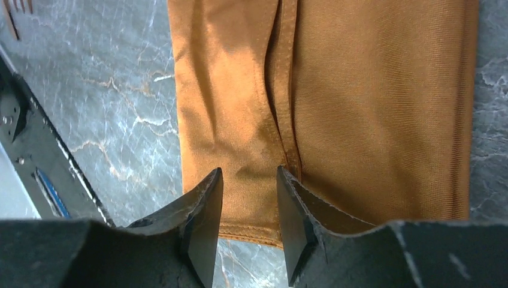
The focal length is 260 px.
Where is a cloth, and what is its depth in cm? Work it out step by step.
Pixel: (325, 83)
Endpoints: (178, 123), (471, 123)
Size in the image = 471 - 178 = 293 px
Real size: about 16.1 cm
Depth = focal length * real size / size in the image = 260 * 16.1 / 293 = 14.3 cm
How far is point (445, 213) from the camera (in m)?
0.11
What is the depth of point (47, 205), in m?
0.32
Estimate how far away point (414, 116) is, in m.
0.11
